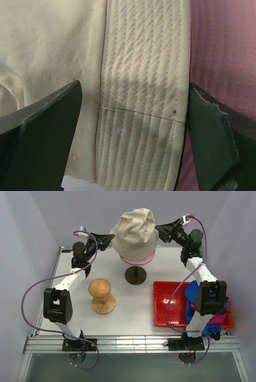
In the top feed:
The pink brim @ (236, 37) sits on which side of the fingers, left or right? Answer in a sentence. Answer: Compared with the jaws, the pink brim @ (236, 37) is off to the right.
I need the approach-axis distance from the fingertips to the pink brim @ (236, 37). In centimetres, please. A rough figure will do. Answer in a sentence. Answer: Along where the gripper points, the separation between its tips and the pink brim @ (236, 37) is 4cm.
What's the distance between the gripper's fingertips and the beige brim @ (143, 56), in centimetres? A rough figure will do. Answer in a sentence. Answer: The beige brim @ (143, 56) is located 2cm from the end effector's fingertips.
